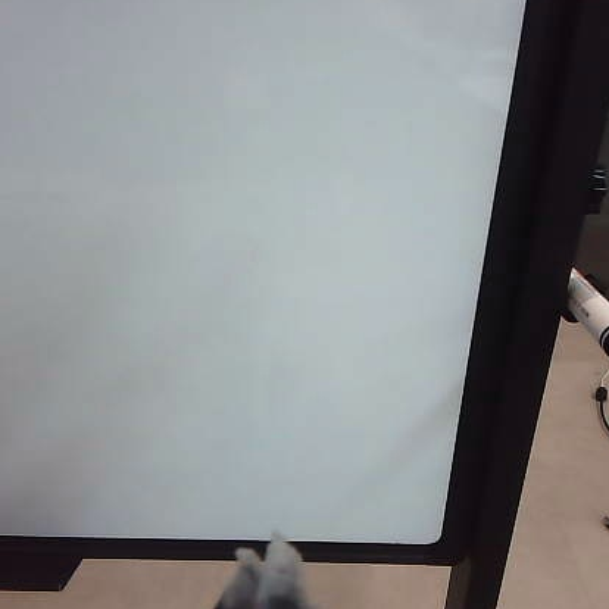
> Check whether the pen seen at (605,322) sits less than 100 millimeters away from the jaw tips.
No.
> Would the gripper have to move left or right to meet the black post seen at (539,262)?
right
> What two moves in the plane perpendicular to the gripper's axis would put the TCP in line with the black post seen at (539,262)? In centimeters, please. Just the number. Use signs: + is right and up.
[9.9, -5.3]
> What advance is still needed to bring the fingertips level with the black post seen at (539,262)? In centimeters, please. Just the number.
20.7
